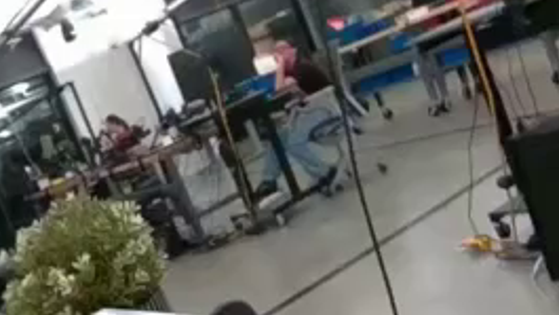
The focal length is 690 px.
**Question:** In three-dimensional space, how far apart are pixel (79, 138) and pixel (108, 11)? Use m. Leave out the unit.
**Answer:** 0.984

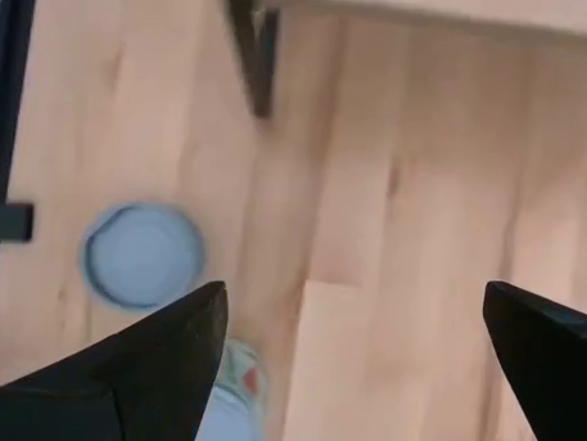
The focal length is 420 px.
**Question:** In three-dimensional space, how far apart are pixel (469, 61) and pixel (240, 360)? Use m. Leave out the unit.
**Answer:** 0.243

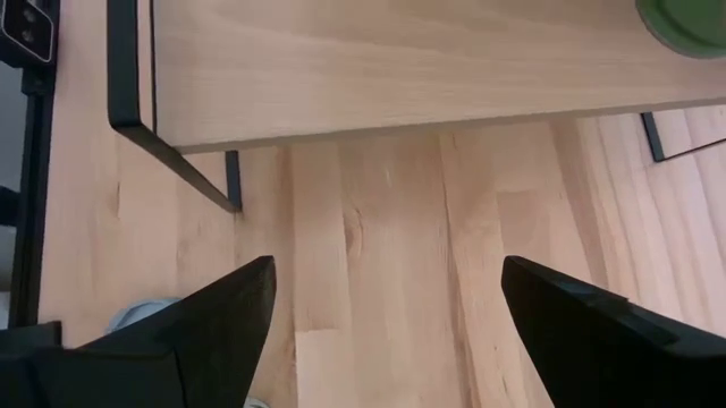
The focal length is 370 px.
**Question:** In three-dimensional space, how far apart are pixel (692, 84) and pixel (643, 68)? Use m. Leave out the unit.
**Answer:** 0.029

